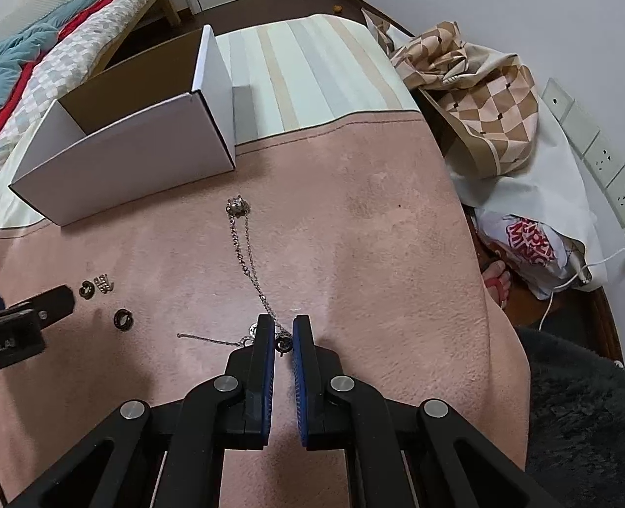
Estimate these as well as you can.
> What is the depth value of pixel (204, 21)? (Unit: cm) Roughly is fine.
145 centimeters.
> What is the depth value of pixel (123, 111)? (Unit: cm) Roughly is fine.
24 centimeters.
> What is the depth value of pixel (64, 446)? (Unit: cm) Roughly is fine.
12 centimeters.
> What is the depth value of pixel (134, 230)? (Unit: cm) Roughly is fine.
19 centimeters.
> What is the depth value of pixel (71, 95)? (Unit: cm) Roughly is fine.
20 centimeters.
> What is the depth value of pixel (71, 93)? (Unit: cm) Roughly is fine.
19 centimeters.
> Between pixel (204, 21) and pixel (134, 230), how far is it? (Unit: cm) Roughly is fine.
204 centimeters.
> Estimate the distance between the camera and pixel (213, 60). (Unit: cm) Roughly is fine.
18 centimeters.
